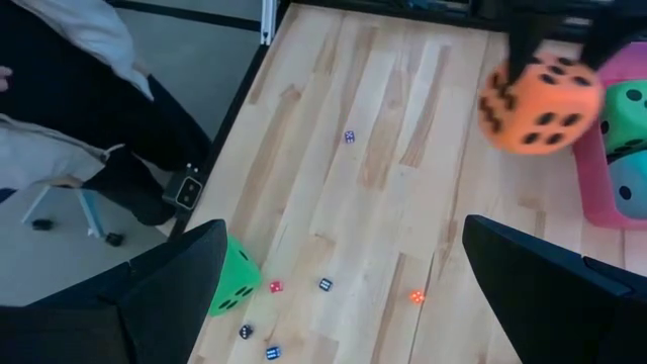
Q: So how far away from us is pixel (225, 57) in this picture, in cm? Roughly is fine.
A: 170 centimetres
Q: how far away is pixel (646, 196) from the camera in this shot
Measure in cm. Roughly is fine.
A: 38 centimetres
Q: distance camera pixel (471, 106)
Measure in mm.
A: 518 millimetres
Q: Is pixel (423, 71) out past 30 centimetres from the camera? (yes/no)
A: yes
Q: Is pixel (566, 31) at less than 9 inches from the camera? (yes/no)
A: no
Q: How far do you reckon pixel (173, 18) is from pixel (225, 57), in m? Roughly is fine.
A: 0.47 metres
